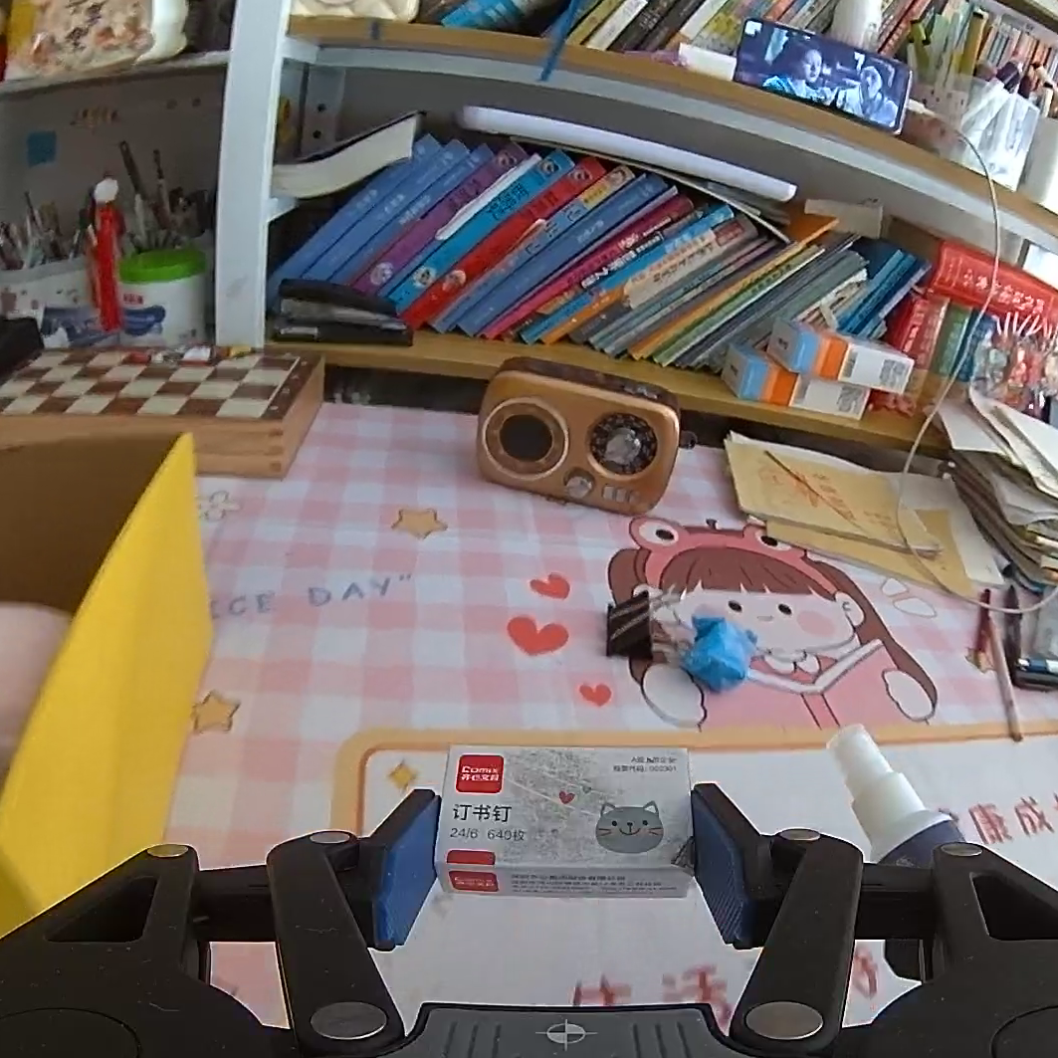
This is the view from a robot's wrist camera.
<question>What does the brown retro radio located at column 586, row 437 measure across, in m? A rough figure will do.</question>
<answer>0.09 meters.</answer>
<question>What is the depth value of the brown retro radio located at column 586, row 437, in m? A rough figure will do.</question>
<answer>0.49 meters.</answer>
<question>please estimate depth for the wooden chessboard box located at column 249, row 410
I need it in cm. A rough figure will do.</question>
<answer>46 centimeters.</answer>
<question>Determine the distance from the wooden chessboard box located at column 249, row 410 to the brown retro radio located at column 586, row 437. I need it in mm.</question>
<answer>234 millimeters.</answer>
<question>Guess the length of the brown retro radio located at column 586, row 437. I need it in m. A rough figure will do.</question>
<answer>0.14 meters.</answer>
